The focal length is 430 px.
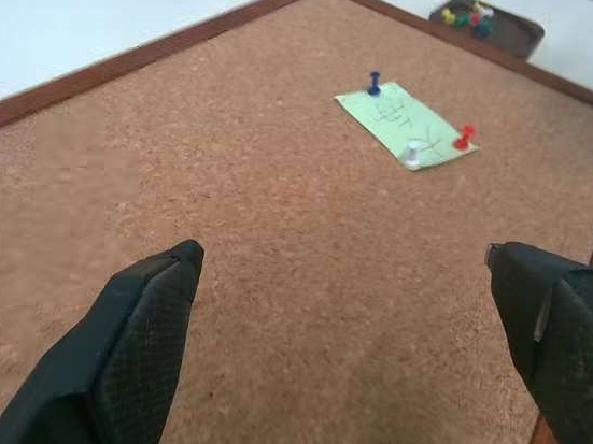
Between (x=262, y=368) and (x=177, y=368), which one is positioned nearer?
(x=177, y=368)

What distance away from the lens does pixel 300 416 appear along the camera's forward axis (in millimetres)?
136

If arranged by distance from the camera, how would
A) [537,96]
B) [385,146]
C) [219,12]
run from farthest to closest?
[219,12] > [537,96] > [385,146]

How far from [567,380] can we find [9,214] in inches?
7.72

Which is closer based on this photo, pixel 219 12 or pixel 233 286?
pixel 233 286

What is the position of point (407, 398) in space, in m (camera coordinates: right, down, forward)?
(0.038, 0.060, 0.143)

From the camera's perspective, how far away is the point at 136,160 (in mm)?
202

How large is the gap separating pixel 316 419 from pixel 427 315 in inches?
2.34

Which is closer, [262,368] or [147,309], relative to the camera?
[147,309]

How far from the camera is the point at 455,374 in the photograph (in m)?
0.149

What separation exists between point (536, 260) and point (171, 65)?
0.784 feet

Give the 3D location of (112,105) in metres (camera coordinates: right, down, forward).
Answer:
(-0.097, -0.062, 0.228)

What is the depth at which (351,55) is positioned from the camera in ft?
0.954

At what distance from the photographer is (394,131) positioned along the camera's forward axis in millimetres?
238

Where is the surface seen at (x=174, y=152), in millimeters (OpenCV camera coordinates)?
(-59, -34, 209)

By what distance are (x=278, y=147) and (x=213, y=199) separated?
4.8 centimetres

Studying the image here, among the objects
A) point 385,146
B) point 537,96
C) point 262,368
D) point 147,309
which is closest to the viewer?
point 147,309

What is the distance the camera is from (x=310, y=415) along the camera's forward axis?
136mm

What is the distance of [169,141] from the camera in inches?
8.42

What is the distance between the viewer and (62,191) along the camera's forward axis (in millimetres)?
186

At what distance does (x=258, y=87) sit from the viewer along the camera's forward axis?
0.829 feet

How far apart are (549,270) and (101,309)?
79mm

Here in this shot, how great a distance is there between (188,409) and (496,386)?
10.6 centimetres
